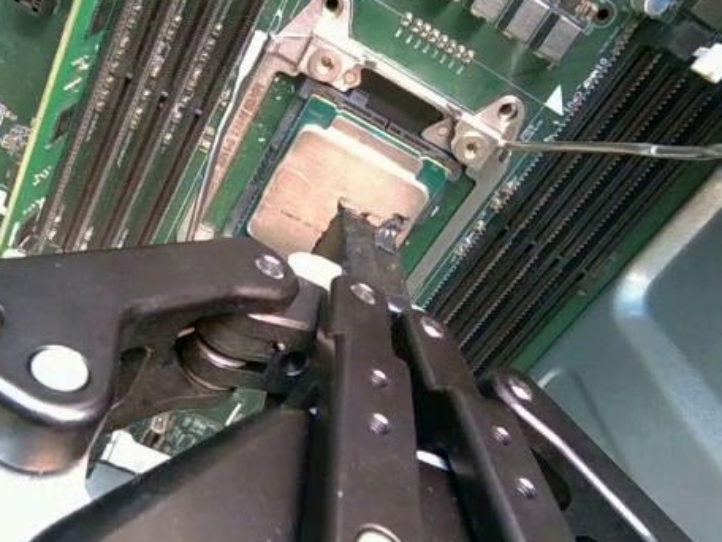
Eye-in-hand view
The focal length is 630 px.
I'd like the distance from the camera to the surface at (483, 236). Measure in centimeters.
The camera is 20 centimeters from the surface at (483, 236).

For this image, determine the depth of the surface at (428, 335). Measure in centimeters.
The camera is 12 centimeters from the surface at (428, 335).

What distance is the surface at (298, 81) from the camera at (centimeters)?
17 centimeters from the camera.

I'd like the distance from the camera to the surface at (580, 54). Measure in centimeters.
Maybe 17 centimeters.

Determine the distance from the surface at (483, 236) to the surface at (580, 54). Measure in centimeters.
Best guess: 6 centimeters.

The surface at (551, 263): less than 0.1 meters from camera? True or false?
False

